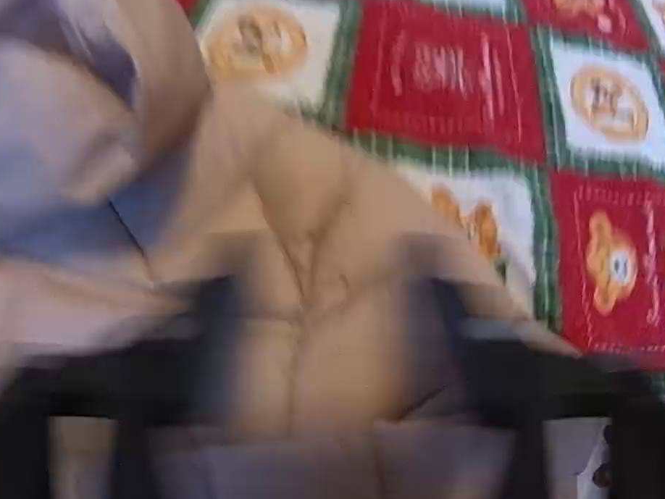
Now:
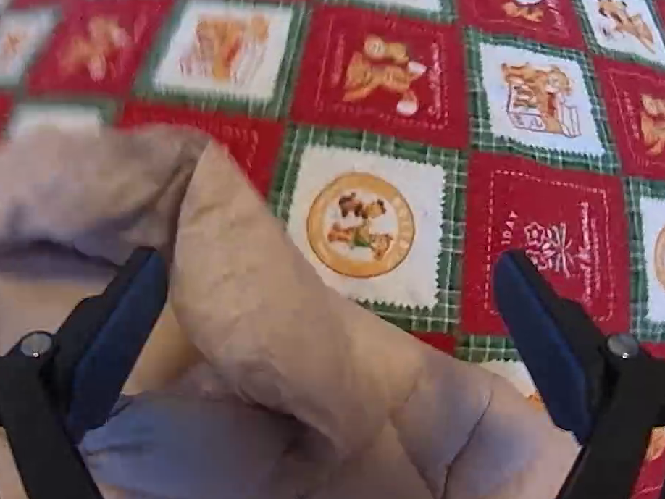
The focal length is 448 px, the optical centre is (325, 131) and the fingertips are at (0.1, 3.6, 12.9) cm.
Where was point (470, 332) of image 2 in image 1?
[353, 124]
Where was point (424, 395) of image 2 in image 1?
[283, 144]
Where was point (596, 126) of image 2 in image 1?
out of view
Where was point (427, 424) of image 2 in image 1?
[285, 183]
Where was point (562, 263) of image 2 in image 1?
[458, 81]
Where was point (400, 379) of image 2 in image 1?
[259, 132]
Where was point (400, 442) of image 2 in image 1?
[263, 214]
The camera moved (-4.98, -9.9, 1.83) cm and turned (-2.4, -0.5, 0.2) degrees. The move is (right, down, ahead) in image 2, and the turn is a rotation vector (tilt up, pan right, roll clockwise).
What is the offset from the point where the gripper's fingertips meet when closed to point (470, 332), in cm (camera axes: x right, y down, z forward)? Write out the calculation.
In image 1: (353, 124)
Lens distortion: too large to triangulate
Depth by eye ≈ 17.8 cm
Right of the camera ≈ 6.5 cm
Down from the camera ≈ 8.9 cm
Offset = (right, down, depth) − fingertips = (6.5, 8.9, 17.8) − (0.1, 3.6, 12.9) = (6.4, 5.3, 4.9) cm
Between the fingers? no
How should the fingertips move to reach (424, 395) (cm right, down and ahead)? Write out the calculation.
In image 1: (283, 144)
Lens distortion: too large to triangulate
Depth by eye ≈ 14.1 cm
Right of the camera ≈ 3.7 cm
Down from the camera ≈ 9.7 cm
Offset = (right, down, depth) − fingertips = (3.7, 9.7, 14.1) − (0.1, 3.6, 12.9) = (3.6, 6.1, 1.2) cm
Between the fingers? no
